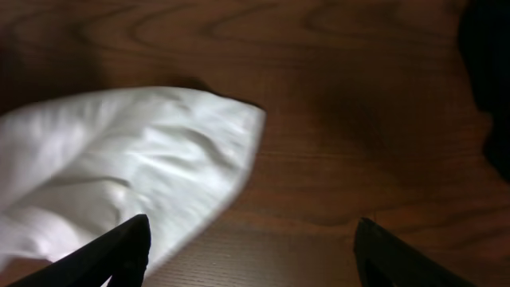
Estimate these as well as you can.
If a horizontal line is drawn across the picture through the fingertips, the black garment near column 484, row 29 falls above it.
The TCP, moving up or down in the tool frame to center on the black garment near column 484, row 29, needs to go 6.7 cm up.
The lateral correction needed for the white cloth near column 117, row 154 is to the left.
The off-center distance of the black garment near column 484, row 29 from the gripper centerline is 24.5 cm to the right.
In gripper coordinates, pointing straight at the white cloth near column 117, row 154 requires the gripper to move down.
